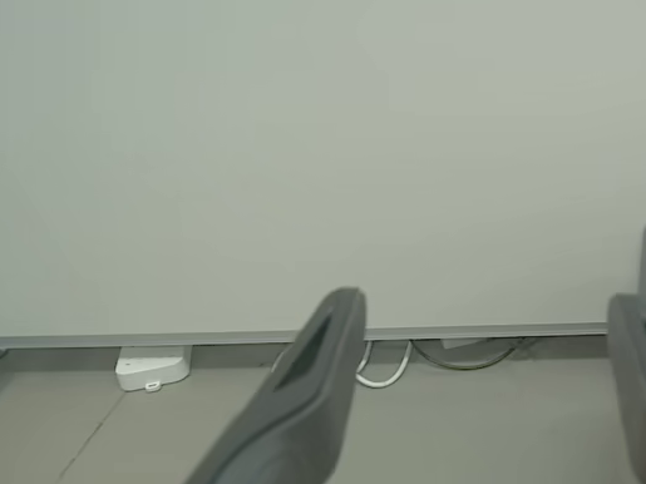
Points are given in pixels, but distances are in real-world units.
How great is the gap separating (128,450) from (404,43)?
0.608 m

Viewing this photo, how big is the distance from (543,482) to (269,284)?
0.430 metres

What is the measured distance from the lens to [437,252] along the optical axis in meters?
0.770

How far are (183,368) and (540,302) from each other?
0.521 m

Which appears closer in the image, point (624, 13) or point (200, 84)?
point (624, 13)

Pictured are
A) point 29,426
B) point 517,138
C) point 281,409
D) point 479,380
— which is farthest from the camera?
point 29,426

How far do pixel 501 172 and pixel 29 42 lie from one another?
525mm

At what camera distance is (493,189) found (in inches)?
27.97

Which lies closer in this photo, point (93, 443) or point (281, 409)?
point (281, 409)

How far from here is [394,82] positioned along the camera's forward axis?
677mm

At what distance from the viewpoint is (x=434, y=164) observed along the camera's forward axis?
2.337 ft

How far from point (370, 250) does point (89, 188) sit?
34.0 cm

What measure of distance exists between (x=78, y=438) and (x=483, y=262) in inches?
22.72

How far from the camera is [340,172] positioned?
74.5 centimetres

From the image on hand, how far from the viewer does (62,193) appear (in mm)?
845

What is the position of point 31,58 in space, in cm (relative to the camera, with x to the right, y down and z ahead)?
(-30.3, -19.6, 76.3)

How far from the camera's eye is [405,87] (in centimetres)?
67.7

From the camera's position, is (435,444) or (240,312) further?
(240,312)

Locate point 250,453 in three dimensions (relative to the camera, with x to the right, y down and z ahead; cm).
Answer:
(-0.9, 2.6, 7.8)

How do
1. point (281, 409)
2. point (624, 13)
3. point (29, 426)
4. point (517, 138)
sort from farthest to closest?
point (29, 426) > point (517, 138) > point (624, 13) > point (281, 409)

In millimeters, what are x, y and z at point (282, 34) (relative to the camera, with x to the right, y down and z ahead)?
(-39, -216, 684)

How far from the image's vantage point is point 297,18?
670mm

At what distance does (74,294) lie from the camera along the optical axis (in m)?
0.924
